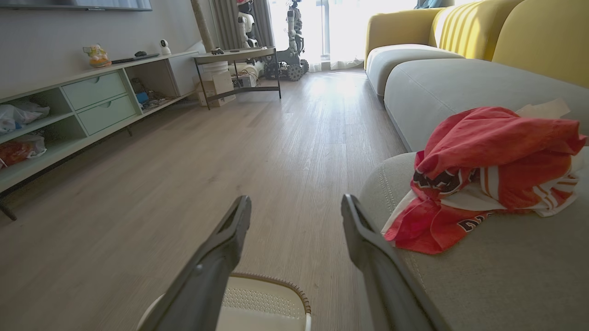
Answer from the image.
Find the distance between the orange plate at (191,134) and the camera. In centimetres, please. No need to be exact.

I can't spot any orange plate.

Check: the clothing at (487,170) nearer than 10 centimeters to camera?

No.

